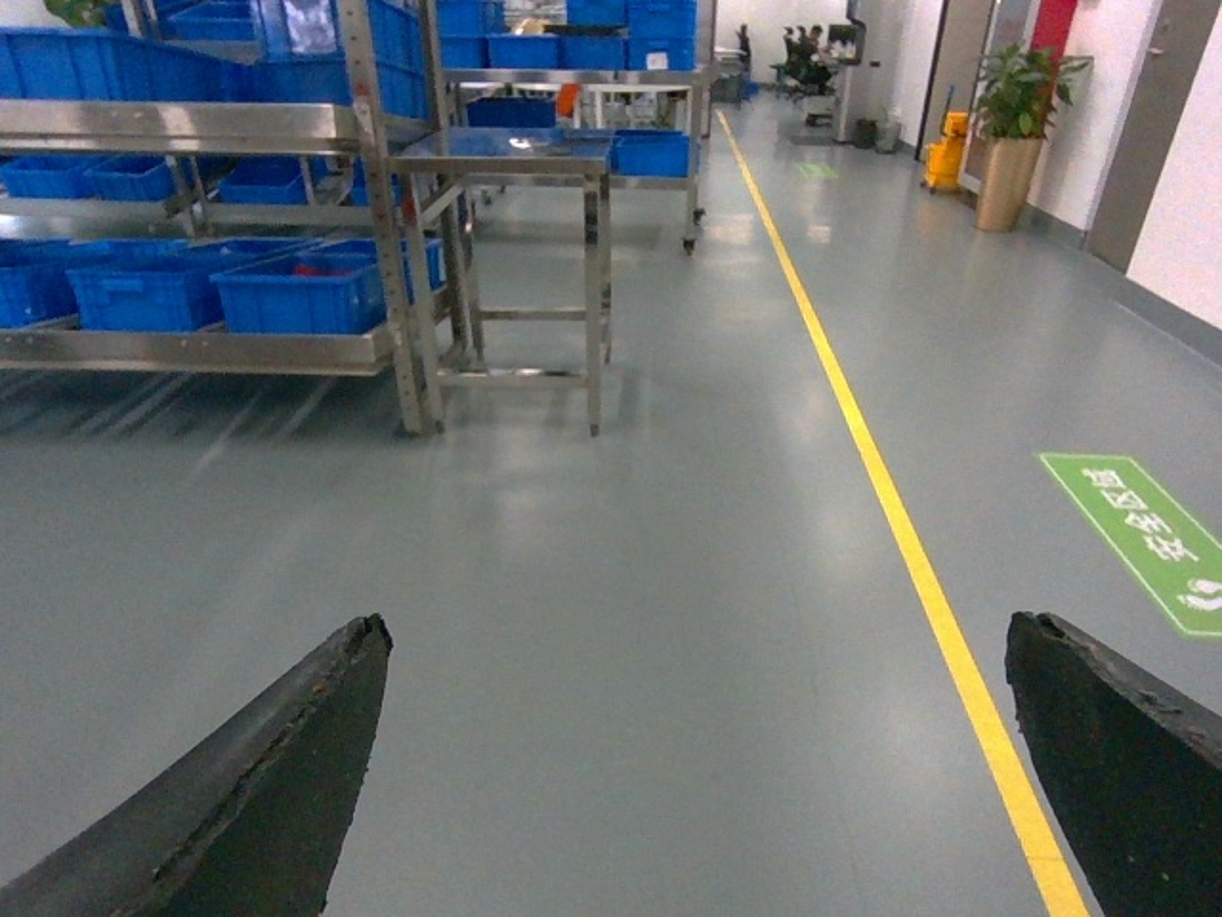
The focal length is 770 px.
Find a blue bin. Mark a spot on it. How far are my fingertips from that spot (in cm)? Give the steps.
Where the fingertips would meet: at (693, 650), depth ≈ 10.1 cm
Blue bin: at (316, 291), depth ≈ 194.2 cm
Forward = object depth - fingertip depth = 194.2 - 10.1 = 184.1 cm
Right of the fingertips ≈ -79.2 cm
Down from the fingertips ≈ -49.2 cm
Distance = sqrt(forward^2 + right^2 + down^2) = sqrt(184.1^2 + (-79.2)^2 + (-49.2)^2) = 206.4 cm
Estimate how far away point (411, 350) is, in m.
2.152
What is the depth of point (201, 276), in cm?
205.6
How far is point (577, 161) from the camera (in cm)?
188.6
